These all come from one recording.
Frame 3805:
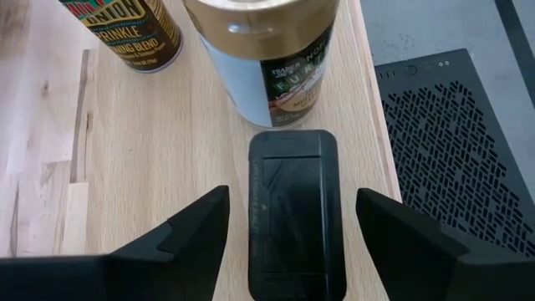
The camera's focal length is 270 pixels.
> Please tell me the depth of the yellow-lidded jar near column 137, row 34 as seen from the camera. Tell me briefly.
17.0cm.
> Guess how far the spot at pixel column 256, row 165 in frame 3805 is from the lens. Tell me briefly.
The depth is 9.5cm.
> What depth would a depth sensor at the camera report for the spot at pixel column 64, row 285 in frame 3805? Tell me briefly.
Maybe 3.5cm.
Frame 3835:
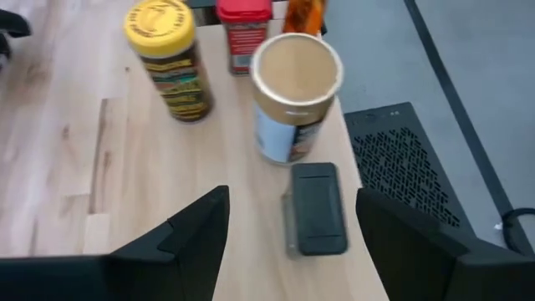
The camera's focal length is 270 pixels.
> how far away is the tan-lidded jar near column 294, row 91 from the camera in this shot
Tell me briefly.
Looks like 16.6cm.
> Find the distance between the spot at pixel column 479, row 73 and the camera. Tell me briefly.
The depth is 144.7cm.
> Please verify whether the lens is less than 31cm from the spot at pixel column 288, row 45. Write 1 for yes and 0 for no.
1
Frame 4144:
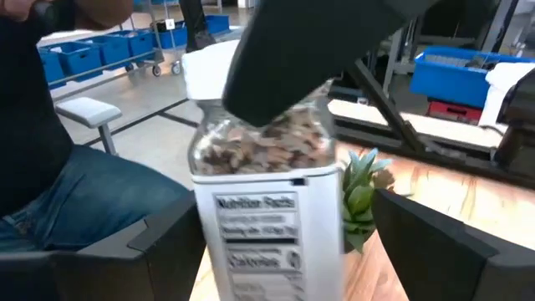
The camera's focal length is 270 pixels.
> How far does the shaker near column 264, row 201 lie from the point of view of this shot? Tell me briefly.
Roughly 7.4cm from the viewpoint.
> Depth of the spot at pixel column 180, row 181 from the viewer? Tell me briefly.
I'd say 158.6cm.
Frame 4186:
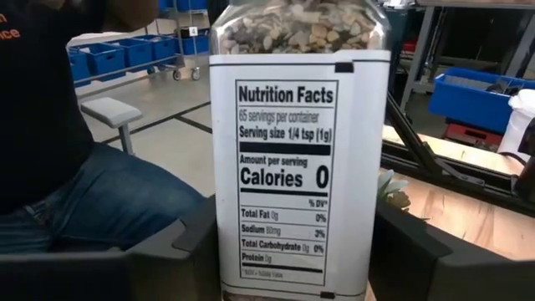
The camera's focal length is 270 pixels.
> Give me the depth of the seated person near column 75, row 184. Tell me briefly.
It's 65.9cm away.
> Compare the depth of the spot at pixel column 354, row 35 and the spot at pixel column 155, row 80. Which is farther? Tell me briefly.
It would be the spot at pixel column 155, row 80.
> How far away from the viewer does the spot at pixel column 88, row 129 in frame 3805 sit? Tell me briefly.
The depth is 35.7cm.
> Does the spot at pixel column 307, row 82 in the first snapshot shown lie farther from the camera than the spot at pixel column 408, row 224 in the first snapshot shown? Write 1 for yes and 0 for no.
1
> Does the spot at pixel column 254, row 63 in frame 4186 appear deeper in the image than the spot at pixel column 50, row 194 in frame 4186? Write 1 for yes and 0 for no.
0
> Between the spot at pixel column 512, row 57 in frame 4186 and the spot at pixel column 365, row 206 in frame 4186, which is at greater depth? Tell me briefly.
The spot at pixel column 512, row 57 in frame 4186, it's more distant.
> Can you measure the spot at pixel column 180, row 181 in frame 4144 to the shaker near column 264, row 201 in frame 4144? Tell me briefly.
160.6cm
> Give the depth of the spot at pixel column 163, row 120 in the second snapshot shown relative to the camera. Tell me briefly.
Looks like 27.8cm.
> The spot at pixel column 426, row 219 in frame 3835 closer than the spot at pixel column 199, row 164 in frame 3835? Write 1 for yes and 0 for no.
1
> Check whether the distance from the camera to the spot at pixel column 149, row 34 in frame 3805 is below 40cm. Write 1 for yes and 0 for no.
1
